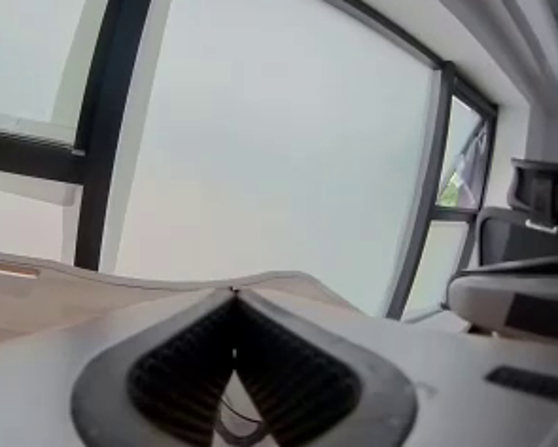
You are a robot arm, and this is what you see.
How far from the surface at (277, 97) is the surface at (352, 14)? No need to be exact.
Answer: About 57 centimeters.
How far from the surface at (350, 165) is the surface at (434, 171)? No need to be exact.
Answer: About 63 centimeters.
How far from the surface at (379, 286) is the surface at (464, 71)? No need to be exact.
Answer: About 142 centimeters.
